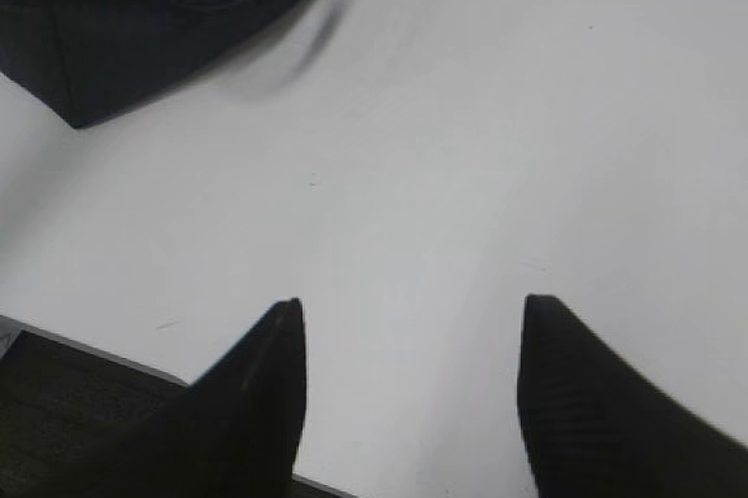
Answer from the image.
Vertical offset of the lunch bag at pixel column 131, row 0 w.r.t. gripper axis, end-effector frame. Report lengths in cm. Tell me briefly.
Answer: Around 2.8 cm up, I think.
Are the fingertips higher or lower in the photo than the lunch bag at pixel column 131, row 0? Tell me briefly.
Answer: In the photo, the fingertips appear lower than the lunch bag at pixel column 131, row 0.
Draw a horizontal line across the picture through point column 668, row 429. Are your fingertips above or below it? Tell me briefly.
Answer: The fingertips appear above point column 668, row 429 in the picture.
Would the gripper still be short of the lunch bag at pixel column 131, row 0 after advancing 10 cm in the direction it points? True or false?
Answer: True.
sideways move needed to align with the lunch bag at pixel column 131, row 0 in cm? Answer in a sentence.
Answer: It comes to 16.3 cm to the left.
